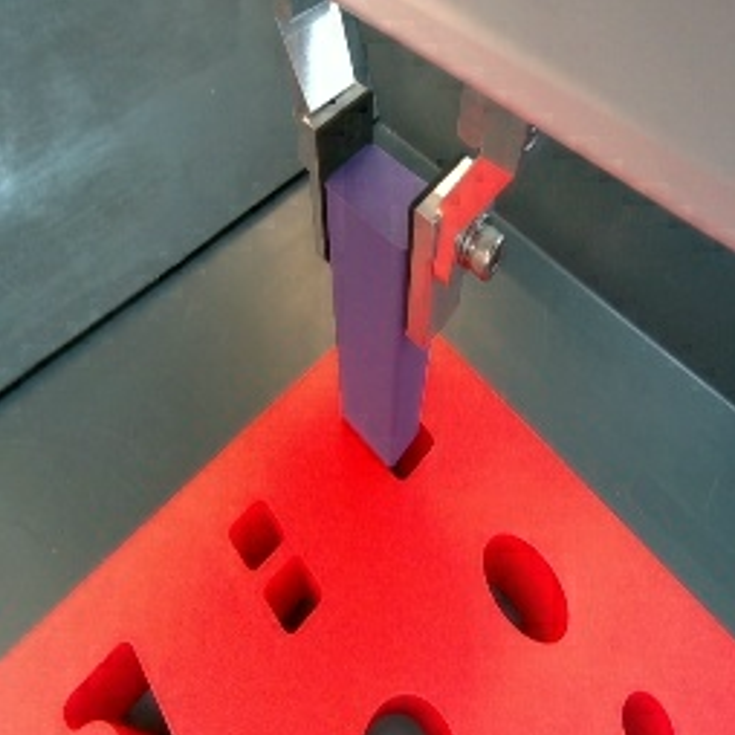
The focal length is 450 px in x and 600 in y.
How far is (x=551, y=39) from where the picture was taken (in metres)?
0.066

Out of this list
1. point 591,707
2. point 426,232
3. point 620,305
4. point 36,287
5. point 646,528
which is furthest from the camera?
point 620,305

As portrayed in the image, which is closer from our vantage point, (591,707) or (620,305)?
(591,707)

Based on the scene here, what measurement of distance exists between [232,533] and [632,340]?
27.0 centimetres

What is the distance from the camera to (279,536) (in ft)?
0.681

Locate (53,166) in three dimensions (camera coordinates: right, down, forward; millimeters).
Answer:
(-197, -95, 276)

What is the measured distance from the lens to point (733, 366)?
27.7 centimetres

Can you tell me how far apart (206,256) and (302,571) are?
0.204 metres

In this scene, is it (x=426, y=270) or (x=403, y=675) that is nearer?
(x=426, y=270)

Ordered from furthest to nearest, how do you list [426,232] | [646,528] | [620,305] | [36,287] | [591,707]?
1. [620,305]
2. [36,287]
3. [646,528]
4. [591,707]
5. [426,232]

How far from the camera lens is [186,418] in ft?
0.868

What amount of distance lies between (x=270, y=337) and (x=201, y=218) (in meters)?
0.091

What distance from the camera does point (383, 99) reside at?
38.8cm

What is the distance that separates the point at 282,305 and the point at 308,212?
0.238 feet

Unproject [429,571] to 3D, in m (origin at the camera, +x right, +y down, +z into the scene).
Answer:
(0.025, 0.062, 0.184)

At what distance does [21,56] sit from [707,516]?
44.8 cm

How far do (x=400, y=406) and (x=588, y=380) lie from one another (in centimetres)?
17.1

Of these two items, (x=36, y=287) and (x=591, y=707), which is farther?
(x=36, y=287)

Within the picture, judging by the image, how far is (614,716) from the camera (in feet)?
0.535

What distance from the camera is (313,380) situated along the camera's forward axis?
22.2 cm

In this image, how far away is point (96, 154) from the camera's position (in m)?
0.288

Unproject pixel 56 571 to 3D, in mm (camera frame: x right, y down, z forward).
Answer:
(-158, 78, 224)

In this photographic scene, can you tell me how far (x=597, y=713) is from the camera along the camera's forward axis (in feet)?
0.536
